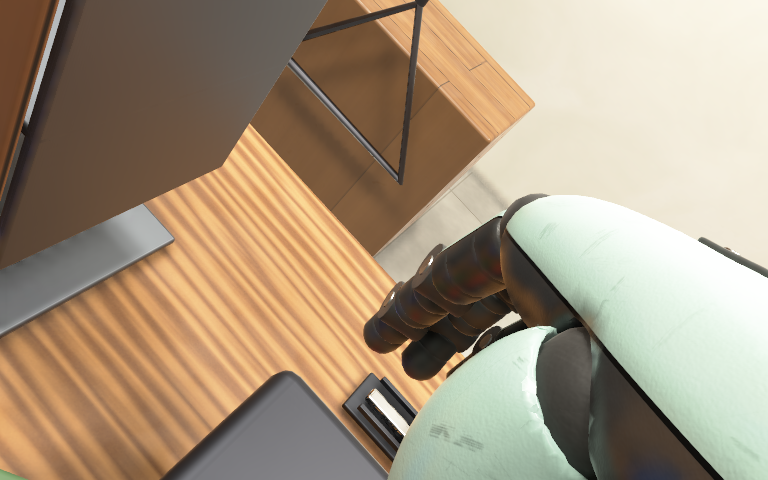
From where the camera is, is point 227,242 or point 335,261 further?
point 335,261

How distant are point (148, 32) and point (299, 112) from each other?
1.40 m

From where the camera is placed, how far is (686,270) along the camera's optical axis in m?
0.08

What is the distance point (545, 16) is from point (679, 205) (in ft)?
2.48

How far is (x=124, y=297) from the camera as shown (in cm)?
49.4

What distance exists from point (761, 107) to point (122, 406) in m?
1.97

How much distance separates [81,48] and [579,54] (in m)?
2.01

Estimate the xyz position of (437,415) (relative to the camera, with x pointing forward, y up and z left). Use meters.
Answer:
(0.095, -0.026, -0.008)

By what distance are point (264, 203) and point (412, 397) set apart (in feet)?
0.79

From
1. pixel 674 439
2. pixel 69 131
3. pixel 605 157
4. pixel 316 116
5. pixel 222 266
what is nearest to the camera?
pixel 674 439

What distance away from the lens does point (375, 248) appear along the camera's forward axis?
67.00 inches

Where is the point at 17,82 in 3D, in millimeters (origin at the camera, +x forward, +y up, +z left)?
(238, 59, 138)

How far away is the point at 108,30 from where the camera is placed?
0.24 metres

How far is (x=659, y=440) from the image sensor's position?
67 millimetres

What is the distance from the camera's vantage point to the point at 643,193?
211.7 centimetres

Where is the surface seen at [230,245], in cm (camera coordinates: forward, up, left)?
(58.2, -0.5, 14.1)

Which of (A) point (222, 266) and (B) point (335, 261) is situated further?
(B) point (335, 261)

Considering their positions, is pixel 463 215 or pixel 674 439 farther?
pixel 463 215

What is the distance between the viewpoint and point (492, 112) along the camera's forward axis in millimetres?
1495

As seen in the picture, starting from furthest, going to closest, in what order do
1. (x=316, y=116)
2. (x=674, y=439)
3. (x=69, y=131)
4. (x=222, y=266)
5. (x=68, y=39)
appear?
1. (x=316, y=116)
2. (x=222, y=266)
3. (x=69, y=131)
4. (x=68, y=39)
5. (x=674, y=439)

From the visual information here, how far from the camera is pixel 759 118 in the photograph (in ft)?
6.11

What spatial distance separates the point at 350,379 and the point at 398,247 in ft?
4.37

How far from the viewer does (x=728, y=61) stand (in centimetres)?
184.2
